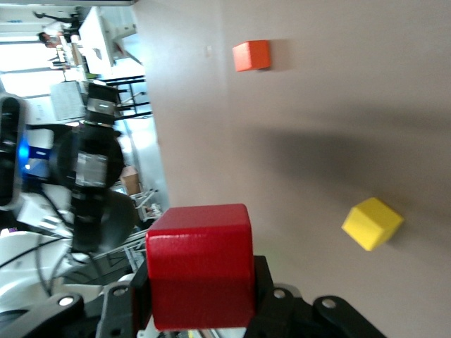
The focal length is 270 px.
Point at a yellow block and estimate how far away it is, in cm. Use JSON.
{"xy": [371, 223], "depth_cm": 36.2}
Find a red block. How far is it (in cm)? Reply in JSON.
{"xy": [199, 246], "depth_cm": 12.6}
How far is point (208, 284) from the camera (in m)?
0.127
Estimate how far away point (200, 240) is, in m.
0.126
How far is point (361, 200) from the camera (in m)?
0.429
